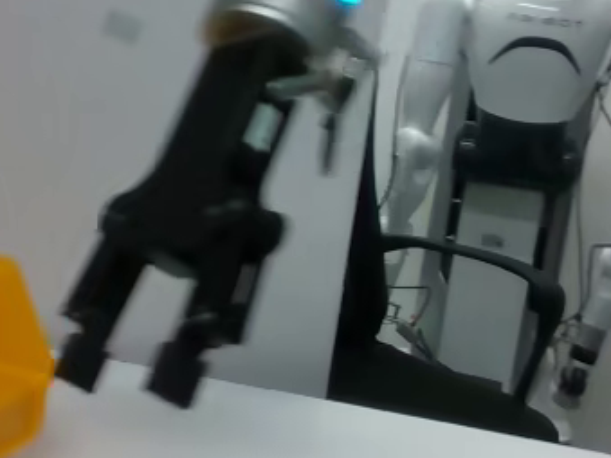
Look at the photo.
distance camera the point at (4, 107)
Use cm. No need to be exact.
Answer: 86 cm
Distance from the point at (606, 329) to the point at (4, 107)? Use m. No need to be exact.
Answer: 1.73 m
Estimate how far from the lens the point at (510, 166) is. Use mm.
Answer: 2434 mm
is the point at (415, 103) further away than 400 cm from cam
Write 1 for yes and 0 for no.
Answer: 0
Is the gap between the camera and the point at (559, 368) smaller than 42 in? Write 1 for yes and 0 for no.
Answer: 0
